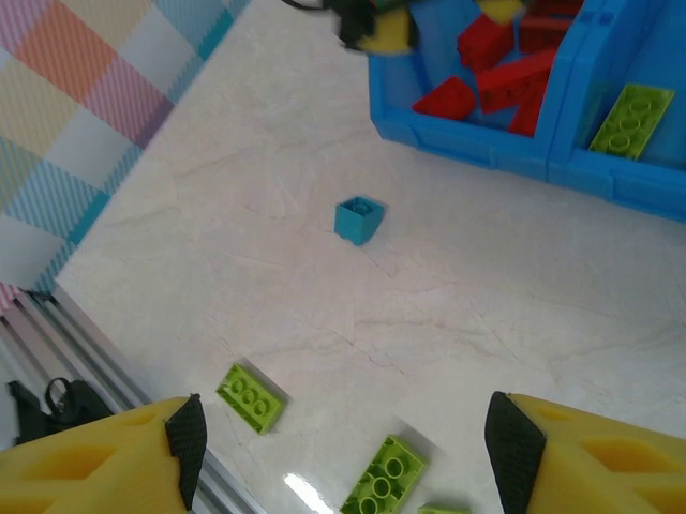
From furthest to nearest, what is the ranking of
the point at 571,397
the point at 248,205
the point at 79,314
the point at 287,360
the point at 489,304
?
the point at 79,314 > the point at 248,205 > the point at 287,360 > the point at 489,304 > the point at 571,397

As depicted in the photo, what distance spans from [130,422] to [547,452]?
73 mm

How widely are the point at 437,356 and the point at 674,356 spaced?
150mm

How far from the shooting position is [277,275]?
0.417 metres

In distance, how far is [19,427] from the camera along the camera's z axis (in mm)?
311

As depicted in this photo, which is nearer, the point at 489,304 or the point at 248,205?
the point at 489,304

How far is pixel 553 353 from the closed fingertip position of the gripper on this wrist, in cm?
25.3

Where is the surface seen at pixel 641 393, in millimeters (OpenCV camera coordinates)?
(194, 86, 266)

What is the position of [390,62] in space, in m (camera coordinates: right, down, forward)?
(0.044, -0.163, 0.348)

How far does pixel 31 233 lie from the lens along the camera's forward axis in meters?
0.576

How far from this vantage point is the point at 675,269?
0.925ft

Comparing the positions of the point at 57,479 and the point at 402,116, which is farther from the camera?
the point at 402,116

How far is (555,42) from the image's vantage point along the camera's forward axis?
358mm

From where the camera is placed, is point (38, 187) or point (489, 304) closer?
point (489, 304)

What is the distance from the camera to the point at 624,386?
0.271 m

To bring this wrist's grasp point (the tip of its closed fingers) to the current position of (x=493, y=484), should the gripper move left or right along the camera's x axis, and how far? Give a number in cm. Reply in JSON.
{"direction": "right", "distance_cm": 10.3}

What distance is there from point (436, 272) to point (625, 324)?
13.6 centimetres

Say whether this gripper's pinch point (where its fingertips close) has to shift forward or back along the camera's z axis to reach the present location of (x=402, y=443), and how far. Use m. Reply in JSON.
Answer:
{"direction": "forward", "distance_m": 0.205}

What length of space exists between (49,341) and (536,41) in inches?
25.02

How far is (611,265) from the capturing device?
0.980 feet

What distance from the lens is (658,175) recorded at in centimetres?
25.5

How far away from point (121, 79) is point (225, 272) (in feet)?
1.163

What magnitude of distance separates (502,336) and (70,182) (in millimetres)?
594

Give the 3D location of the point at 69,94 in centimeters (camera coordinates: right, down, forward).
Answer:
(-35.2, -21.4, 54.5)

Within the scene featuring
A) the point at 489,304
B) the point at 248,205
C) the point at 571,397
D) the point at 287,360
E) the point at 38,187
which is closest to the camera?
the point at 571,397

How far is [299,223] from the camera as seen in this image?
42.9 centimetres

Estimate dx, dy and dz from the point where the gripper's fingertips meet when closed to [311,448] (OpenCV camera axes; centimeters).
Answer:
(-2.3, 11.9, 24.8)
